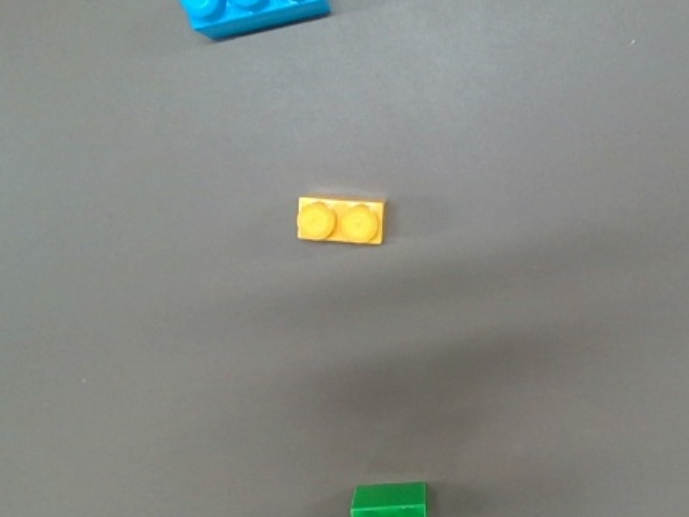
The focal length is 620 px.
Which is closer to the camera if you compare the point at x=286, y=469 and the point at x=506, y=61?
point at x=506, y=61
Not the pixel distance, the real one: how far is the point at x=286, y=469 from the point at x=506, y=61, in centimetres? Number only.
38.5
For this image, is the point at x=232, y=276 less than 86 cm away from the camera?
yes
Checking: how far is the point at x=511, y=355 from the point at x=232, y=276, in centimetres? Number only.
23.9
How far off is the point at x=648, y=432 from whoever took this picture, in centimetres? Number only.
50.4
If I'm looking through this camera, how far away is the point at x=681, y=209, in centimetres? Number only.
47.0
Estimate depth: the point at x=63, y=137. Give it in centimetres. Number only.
51.6
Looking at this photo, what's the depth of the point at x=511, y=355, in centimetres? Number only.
50.6
